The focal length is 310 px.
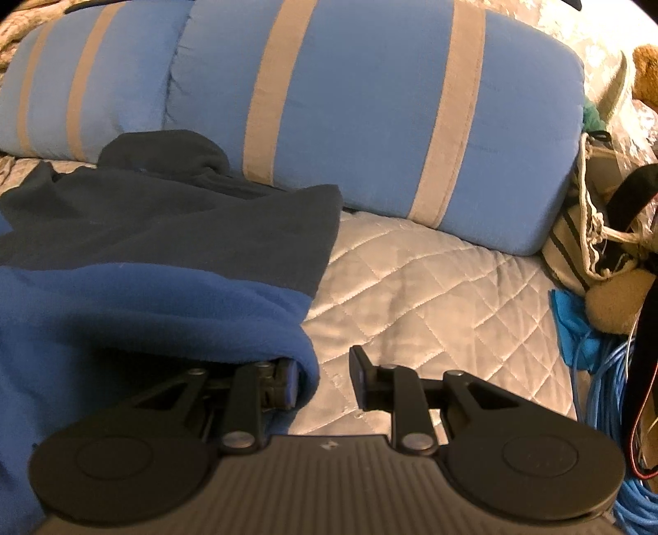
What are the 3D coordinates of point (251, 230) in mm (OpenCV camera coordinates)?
(-61, -40, 239)

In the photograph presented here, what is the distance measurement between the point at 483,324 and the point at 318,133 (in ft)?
0.903

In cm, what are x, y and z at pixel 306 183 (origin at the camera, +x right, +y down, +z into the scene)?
(-2.7, -11.9, 36.5)

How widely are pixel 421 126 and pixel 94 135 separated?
0.496 meters

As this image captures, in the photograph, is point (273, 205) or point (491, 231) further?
point (491, 231)

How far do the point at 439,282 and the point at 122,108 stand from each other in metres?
0.501

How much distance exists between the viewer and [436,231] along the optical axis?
14.45 inches

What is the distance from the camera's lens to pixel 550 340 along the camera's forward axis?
268 mm

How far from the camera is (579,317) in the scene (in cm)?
27.7

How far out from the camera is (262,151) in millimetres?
353

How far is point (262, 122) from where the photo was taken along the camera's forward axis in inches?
13.13

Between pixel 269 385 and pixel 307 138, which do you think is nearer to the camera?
pixel 269 385

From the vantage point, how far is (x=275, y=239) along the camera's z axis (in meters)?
0.234

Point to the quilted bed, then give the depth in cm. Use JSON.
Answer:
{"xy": [432, 296], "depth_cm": 27.5}

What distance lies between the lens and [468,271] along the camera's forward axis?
0.320 metres

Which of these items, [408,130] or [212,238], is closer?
[212,238]

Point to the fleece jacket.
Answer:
[156,288]

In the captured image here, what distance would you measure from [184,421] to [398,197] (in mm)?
342

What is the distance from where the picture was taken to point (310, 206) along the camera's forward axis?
10.26 inches
